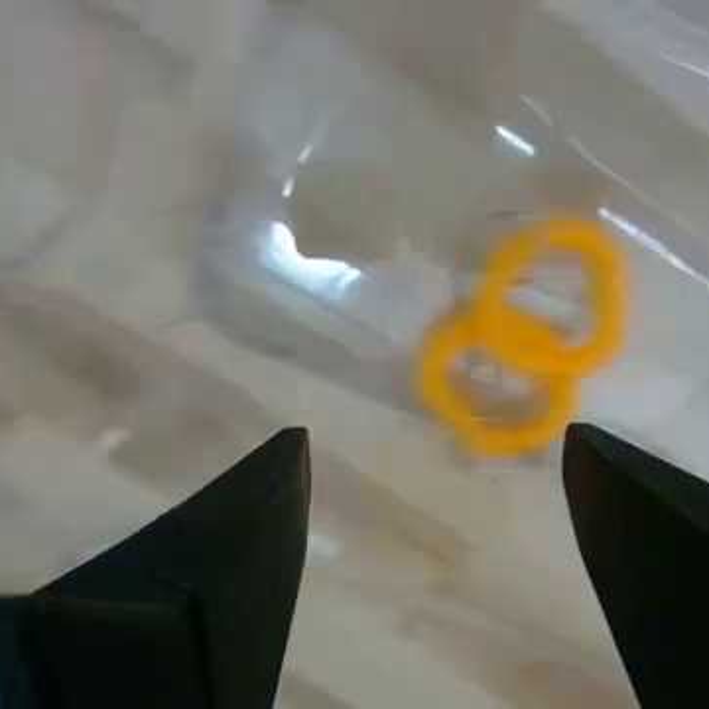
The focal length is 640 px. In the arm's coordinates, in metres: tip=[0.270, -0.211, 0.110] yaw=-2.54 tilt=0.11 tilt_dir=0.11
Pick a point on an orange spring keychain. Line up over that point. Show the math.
Orange spring keychain: at (495, 327)
Where the gripper would land: (454, 302)
Error right in the image ≈ 0.015 m
Error up in the image ≈ -0.009 m
Image right, in the arm's axes = (cos(yaw), sin(yaw)) = (cos(-2.54), sin(-2.54)) = (-0.824, -0.566)
Image up, in the arm's axes = (-sin(yaw), cos(yaw)) = (0.566, -0.824)
Move = error right × image right + error up × image up = 0.015 × (-0.824, -0.566) + (-0.009) × (0.566, -0.824) = (-0.017, -0.001) m
New position = tip + move = (0.270, -0.211) + (-0.017, -0.001) = (0.253, -0.212) m
Length of the move = √((-0.017)² + (-0.001)²) = 0.017 m
Lined up already (within 0.02 m)? 0.017 < 0.02, so yes
